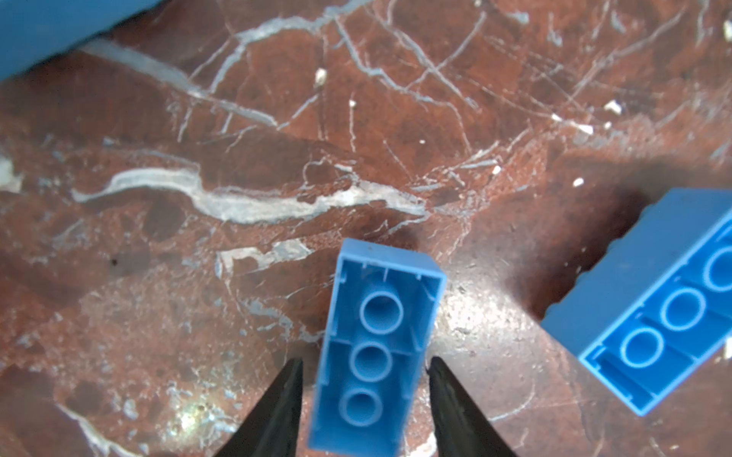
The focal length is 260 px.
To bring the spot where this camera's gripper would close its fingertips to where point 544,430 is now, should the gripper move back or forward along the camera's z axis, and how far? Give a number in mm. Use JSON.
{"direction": "forward", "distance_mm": 19}

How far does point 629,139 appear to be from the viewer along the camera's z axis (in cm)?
9.1

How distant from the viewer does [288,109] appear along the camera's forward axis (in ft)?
0.287

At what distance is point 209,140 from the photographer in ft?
0.292

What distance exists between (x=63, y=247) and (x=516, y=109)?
171mm

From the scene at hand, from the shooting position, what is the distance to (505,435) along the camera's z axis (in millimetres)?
113

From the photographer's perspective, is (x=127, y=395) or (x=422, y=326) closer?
(x=422, y=326)

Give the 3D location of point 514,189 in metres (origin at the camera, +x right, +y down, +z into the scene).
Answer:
(0.055, -0.013, 0.093)

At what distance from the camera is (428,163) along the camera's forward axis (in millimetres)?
91

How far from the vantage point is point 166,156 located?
0.090 metres

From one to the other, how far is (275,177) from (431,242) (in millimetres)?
61

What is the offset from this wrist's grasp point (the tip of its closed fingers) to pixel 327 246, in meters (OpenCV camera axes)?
(-0.013, -0.044, 0.002)

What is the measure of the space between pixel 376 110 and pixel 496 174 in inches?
1.89

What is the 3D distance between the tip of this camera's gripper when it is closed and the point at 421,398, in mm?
34

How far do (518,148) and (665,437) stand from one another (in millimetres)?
141

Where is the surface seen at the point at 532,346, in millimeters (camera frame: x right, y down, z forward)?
(69, 46, 105)

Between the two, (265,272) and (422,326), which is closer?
(422,326)

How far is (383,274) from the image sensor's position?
8.1 centimetres

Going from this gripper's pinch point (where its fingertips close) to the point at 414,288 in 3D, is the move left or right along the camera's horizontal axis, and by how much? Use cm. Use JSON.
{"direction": "right", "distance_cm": 1.7}

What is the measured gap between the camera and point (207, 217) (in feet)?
0.308

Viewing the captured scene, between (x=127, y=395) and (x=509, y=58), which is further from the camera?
(x=127, y=395)

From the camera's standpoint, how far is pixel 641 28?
85 mm

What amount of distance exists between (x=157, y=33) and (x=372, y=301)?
0.350 feet

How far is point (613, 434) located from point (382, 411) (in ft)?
0.367

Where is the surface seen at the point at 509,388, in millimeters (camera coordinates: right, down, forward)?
(62, 64, 109)
